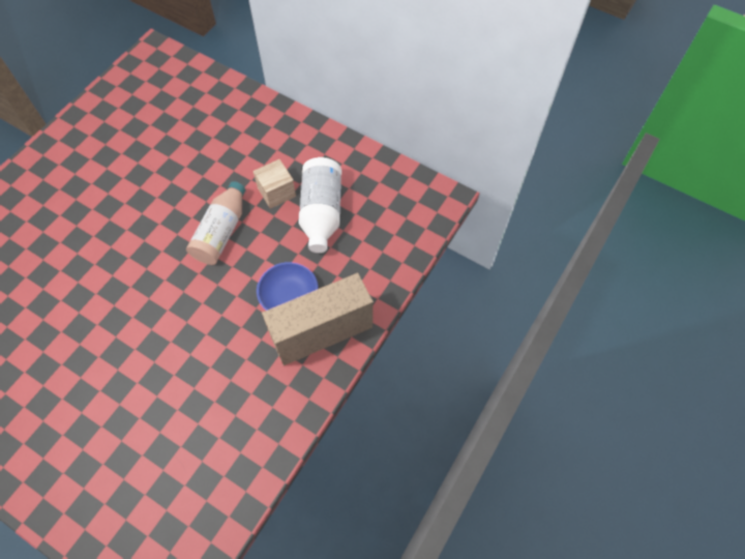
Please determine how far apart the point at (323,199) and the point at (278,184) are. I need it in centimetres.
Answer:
9 cm.
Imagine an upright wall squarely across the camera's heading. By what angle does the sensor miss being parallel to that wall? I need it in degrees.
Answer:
63 degrees.
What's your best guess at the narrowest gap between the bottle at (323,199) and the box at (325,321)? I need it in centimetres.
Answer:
9 cm.
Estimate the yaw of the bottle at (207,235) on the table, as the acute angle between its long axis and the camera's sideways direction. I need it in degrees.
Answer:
71 degrees.
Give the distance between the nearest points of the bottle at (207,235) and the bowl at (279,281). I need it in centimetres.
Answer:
8 cm.
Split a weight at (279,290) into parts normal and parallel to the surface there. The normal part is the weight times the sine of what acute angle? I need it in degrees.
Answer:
89 degrees.
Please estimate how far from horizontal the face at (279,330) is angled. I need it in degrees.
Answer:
0 degrees.
